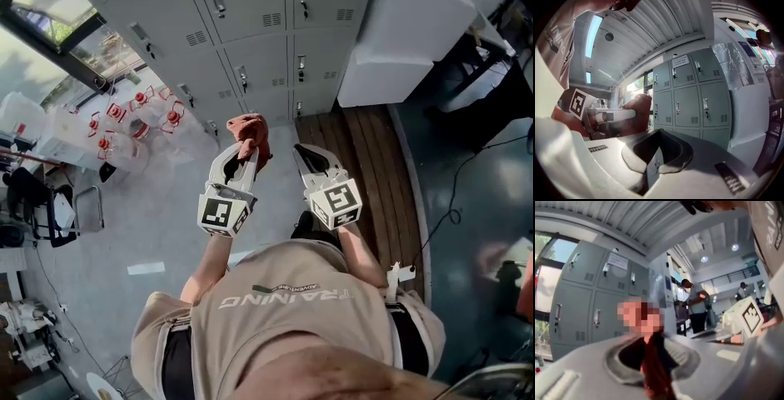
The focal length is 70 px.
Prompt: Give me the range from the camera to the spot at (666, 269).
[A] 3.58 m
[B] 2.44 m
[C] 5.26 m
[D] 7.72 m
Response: [B] 2.44 m

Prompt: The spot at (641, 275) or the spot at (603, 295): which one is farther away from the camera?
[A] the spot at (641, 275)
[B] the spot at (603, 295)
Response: [A] the spot at (641, 275)

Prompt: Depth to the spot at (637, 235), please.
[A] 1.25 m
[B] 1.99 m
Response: [A] 1.25 m

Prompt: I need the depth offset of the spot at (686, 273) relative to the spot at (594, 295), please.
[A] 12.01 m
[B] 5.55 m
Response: [B] 5.55 m

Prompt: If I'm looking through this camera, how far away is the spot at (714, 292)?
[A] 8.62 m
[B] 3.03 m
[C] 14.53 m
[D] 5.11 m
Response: [D] 5.11 m

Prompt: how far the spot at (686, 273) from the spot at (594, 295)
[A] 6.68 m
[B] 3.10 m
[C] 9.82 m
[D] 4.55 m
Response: [A] 6.68 m

